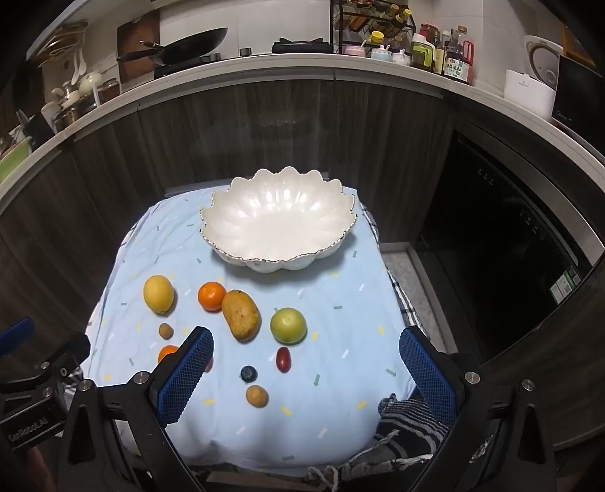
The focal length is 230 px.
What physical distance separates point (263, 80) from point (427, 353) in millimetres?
670

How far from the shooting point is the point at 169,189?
0.690m

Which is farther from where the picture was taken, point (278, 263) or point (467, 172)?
point (467, 172)

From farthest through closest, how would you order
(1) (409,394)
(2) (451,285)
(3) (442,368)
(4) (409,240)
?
(4) (409,240) > (2) (451,285) > (1) (409,394) > (3) (442,368)

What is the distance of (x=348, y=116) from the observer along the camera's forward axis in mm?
577

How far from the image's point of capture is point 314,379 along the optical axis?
265 mm

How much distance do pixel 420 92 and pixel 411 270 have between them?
0.760 metres

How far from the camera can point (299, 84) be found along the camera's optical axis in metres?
0.497

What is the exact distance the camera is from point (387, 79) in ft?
1.581

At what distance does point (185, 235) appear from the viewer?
450 millimetres

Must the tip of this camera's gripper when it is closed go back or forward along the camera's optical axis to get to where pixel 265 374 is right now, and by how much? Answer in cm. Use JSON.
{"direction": "forward", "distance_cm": 14.1}

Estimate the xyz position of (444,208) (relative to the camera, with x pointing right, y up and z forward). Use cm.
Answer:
(48.9, 18.3, 70.3)

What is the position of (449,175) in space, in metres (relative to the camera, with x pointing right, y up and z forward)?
(0.481, 0.286, 0.638)

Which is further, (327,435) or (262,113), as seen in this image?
(262,113)

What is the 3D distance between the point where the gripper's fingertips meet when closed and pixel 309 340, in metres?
0.187

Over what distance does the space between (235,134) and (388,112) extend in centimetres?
46.1

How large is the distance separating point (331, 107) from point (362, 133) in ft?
0.416

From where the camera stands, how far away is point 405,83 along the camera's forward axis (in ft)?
1.592

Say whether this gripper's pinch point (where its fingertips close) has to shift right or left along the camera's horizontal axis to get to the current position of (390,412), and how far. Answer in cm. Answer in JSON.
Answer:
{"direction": "right", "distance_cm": 9.4}

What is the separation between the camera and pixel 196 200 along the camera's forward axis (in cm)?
53.6

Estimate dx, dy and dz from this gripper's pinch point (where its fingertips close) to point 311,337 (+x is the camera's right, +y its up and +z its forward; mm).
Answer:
(7, -69, 176)

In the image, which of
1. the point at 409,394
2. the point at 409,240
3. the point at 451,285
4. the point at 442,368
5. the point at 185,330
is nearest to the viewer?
the point at 442,368

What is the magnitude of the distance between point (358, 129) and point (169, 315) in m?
0.676

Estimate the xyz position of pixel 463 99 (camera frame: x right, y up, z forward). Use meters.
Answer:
(0.474, 0.483, 0.451)

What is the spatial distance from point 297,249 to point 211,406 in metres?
0.288

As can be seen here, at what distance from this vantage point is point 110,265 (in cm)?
78.2

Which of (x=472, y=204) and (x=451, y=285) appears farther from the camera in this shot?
(x=451, y=285)
